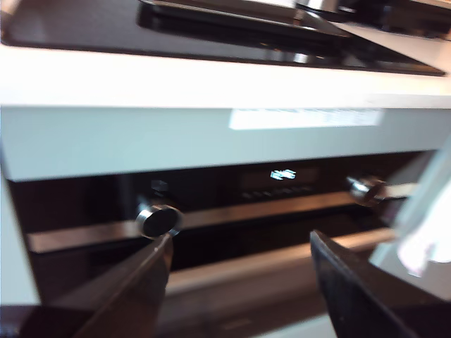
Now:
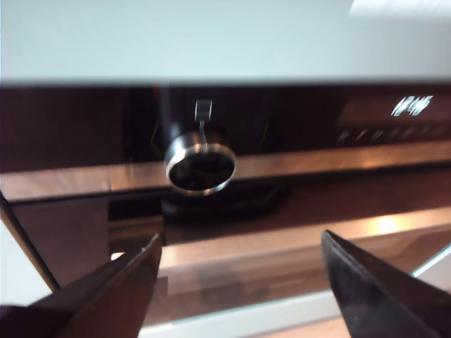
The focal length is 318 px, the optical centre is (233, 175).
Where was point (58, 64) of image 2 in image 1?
[93, 165]
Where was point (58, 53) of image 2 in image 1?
[93, 160]
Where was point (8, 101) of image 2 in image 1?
[61, 186]
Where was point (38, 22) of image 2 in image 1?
[86, 146]
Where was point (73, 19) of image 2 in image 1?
[104, 144]
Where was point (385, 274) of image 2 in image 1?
on the gripper
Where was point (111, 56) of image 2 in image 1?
[121, 160]
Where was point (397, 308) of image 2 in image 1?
on the gripper
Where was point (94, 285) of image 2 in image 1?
on the gripper
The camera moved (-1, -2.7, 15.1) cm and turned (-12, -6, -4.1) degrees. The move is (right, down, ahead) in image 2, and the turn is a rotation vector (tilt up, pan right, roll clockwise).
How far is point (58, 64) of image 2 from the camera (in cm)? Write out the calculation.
In image 1: (93, 165)
Lens distortion: small
Without the rotation = (93, 165) rotated by (12, 6, 4.1) degrees = (131, 90)
Disparity in x = 131 - 58 = 73 px
Pixels from centre = 131 - 233 = -102 px
Depth = (focal length · move right - pixels from centre · move ahead) / disparity = (318 · (-1) - (-102) · 15.1) / 73 = (-318 - (-1540.2)) / 73 = 1222.2 / 73 = 16.7 cm
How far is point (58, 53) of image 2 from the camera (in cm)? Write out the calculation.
In image 1: (93, 160)
Lens distortion: small
Without the rotation = (93, 160) rotated by (12, 6, 4.1) degrees = (131, 85)
Disparity in x = 131 - 58 = 73 px
Pixels from centre = 131 - 233 = -102 px
Depth = (focal length · move right - pixels from centre · move ahead) / disparity = (318 · (-1) - (-102) · 15.1) / 73 = (-318 - (-1540.2)) / 73 = 1222.2 / 73 = 16.7 cm
